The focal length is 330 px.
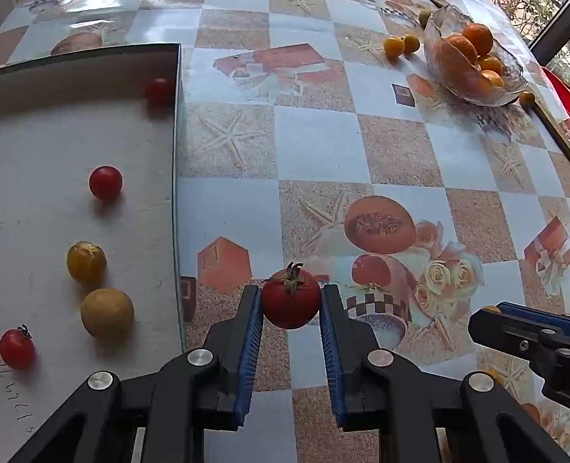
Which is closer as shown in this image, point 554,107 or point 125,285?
point 125,285

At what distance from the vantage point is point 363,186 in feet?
0.726

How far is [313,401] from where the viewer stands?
0.546 feet

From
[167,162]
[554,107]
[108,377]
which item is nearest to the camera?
[108,377]

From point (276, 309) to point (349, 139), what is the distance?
0.530ft

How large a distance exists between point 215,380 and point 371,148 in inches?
7.99

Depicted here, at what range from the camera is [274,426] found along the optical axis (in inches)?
6.21

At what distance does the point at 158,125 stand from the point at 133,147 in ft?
0.076

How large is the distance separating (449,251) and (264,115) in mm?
166

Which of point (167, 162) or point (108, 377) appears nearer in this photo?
point (108, 377)

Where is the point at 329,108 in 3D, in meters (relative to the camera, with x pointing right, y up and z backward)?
(0.034, 0.095, -0.241)

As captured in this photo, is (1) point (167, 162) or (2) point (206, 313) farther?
(1) point (167, 162)

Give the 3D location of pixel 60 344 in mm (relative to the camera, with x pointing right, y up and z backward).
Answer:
(-124, -65, -144)

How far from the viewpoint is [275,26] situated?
10.52 inches

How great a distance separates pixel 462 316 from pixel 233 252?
0.160 metres

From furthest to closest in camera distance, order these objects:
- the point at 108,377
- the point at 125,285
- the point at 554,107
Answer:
the point at 554,107, the point at 125,285, the point at 108,377

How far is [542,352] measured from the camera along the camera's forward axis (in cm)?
10.0

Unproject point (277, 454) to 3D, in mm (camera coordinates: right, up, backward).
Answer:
(-5, -123, -152)

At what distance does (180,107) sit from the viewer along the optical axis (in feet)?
0.709

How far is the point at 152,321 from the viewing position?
16.3 cm

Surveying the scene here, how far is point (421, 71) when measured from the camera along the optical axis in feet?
0.941

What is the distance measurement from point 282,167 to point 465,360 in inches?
7.22

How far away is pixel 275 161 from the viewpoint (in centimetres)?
21.4
